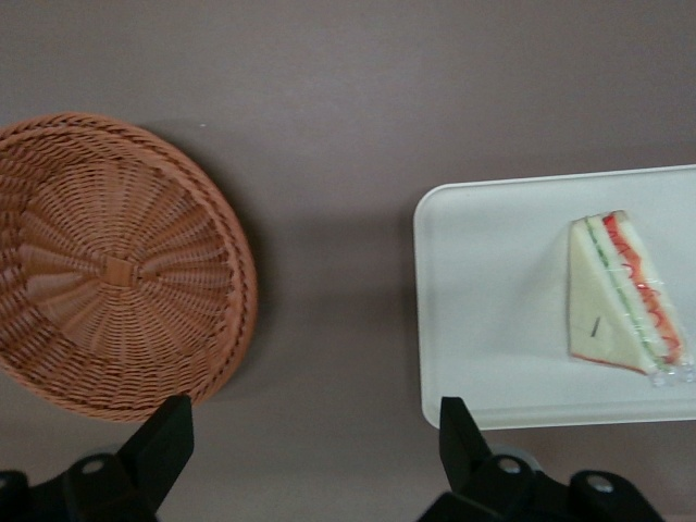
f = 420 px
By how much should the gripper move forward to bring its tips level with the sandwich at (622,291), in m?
0.186 metres
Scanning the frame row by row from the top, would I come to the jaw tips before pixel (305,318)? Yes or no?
no
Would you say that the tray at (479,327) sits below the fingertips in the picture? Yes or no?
no
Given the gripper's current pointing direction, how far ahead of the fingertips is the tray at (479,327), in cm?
26.2 centimetres
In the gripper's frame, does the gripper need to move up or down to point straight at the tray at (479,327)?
down
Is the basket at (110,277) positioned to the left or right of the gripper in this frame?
left
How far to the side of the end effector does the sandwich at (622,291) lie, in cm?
right 23.9 centimetres
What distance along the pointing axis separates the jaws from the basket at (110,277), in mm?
263 millimetres
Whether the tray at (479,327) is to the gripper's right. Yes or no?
yes
